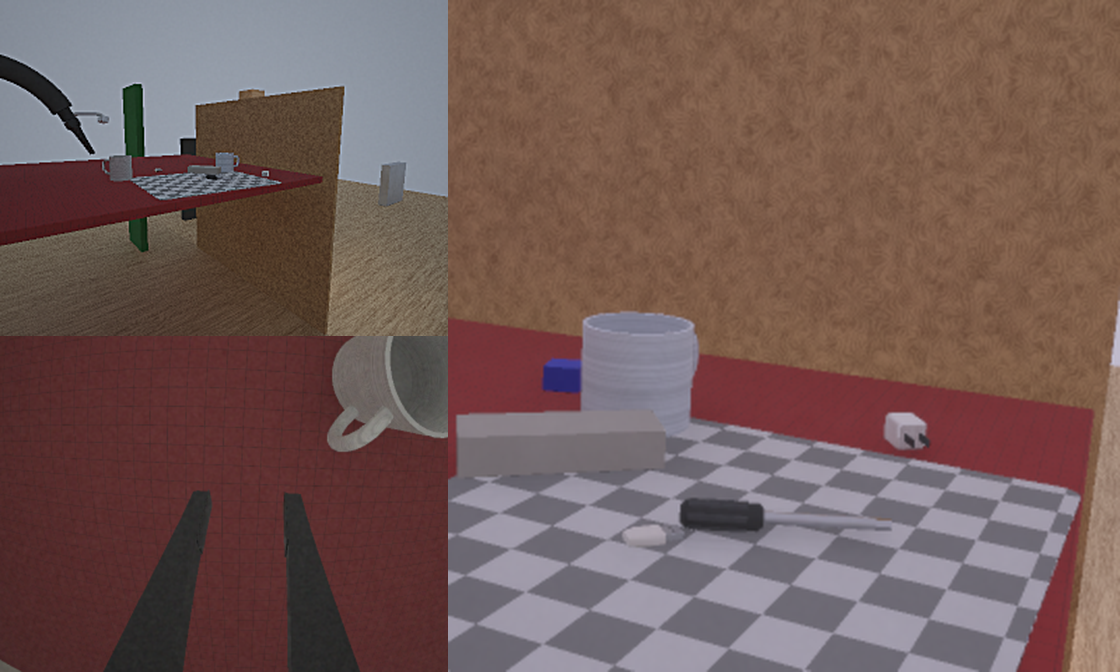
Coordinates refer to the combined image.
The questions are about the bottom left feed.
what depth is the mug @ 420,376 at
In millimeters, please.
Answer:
164
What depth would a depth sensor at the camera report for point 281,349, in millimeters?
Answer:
185
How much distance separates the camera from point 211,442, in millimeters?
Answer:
216
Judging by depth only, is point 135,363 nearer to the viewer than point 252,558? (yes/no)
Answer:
Yes.
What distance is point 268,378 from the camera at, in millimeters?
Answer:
195
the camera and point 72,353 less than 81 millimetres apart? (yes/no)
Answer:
No.
